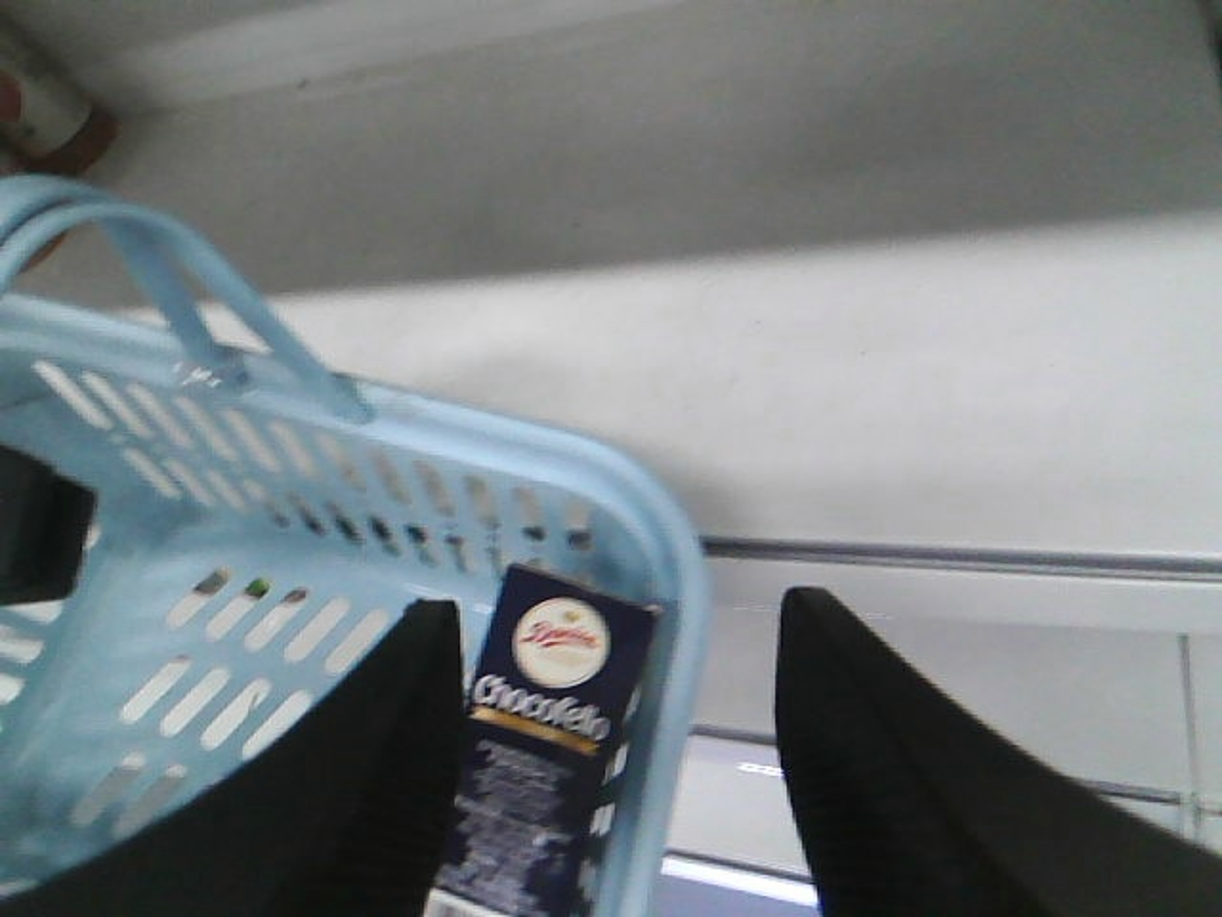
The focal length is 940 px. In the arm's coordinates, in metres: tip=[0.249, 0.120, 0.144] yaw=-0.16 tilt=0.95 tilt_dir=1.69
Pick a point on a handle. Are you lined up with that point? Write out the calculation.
Handle: pixel (41, 209)
Spot straight below the gripper: (836, 839)
Offset right in the picture ≈ -0.162 m
Offset up in the picture ≈ 0.136 m
Picture right, in the arm's axes = (cos(yaw), sin(yaw)) = (cos(-0.16), sin(-0.16)) = (0.987, -0.159)
Picture up, in the arm's axes = (-sin(yaw), cos(yaw)) = (0.159, 0.987)
Move = offset right × picture right + offset up × picture up = -0.162 × (0.987, -0.159) + 0.136 × (0.159, 0.987) = (-0.138, 0.160) m
Target = tip + move = (0.249, 0.120) + (-0.138, 0.160) = (0.111, 0.280) m
Distance to move = √((-0.138)² + 0.160²) = 0.211 m
Lined up (within 0.02 m)? 0.211 ≥ 0.02, so no
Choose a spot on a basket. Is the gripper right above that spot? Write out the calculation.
Basket: pixel (287, 501)
Spot straight below the gripper: (836, 839)
Offset right in the picture ≈ -0.194 m
Offset up in the picture ≈ 0.126 m
Picture right, in the arm's axes = (cos(yaw), sin(yaw)) = (cos(-0.16), sin(-0.16)) = (0.987, -0.159)
Picture up, in the arm's axes = (-sin(yaw), cos(yaw)) = (0.159, 0.987)
Move = offset right × picture right + offset up × picture up = -0.194 × (0.987, -0.159) + 0.126 × (0.159, 0.987) = (-0.171, 0.155) m
Target = tip + move = (0.249, 0.120) + (-0.171, 0.155) = (0.078, 0.275) m
Distance to move = √((-0.171)² + 0.155²) = 0.231 m
Lined up (within 0.02 m)? 0.231 ≥ 0.02, so no
